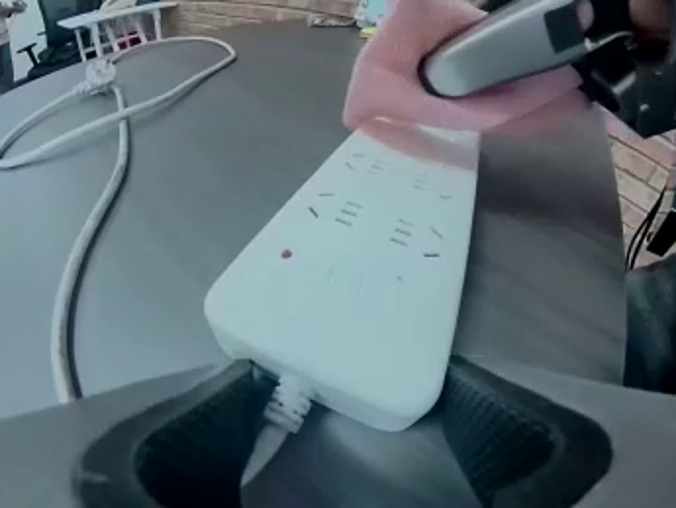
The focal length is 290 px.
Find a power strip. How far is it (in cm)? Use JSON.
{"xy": [341, 297], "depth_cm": 10.2}
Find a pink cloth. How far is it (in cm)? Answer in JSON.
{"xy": [385, 87], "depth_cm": 14.3}
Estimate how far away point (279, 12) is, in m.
0.99
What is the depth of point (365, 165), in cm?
16.2
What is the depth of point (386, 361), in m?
0.09
